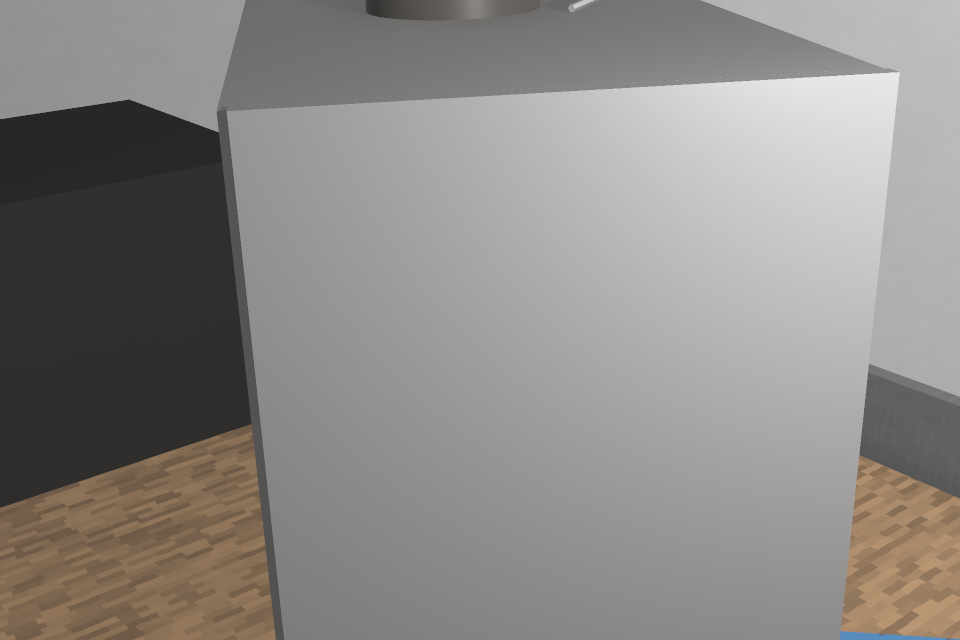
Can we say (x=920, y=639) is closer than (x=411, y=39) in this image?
No

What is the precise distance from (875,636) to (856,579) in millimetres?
150

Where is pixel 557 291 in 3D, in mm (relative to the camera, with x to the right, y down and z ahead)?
(28, -10, 425)

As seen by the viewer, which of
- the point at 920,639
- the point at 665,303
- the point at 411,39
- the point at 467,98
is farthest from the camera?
the point at 920,639

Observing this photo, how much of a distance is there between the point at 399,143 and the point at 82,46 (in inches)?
147.14

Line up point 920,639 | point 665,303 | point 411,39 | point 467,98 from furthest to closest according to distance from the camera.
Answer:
point 920,639 → point 411,39 → point 665,303 → point 467,98

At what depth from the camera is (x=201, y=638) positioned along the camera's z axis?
3.442 feet

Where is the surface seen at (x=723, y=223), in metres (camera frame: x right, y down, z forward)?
(0.088, -0.035, 0.425)

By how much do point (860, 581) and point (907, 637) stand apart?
14.6cm

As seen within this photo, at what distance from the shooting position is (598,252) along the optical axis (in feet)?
1.38

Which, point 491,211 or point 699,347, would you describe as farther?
point 699,347

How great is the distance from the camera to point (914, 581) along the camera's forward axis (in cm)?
109.9

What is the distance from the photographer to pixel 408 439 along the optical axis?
0.44 meters

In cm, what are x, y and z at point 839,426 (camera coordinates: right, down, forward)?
(14.1, 4.2, 46.4)

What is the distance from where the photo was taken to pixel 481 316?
0.42 metres

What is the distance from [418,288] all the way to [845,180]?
15.9 centimetres

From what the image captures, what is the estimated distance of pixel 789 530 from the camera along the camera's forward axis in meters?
0.48

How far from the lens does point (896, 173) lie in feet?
8.73

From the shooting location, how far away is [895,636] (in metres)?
0.96

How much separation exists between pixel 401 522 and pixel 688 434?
11.5 centimetres

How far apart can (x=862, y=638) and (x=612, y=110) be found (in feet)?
2.29

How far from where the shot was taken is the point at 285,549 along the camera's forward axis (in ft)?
1.47
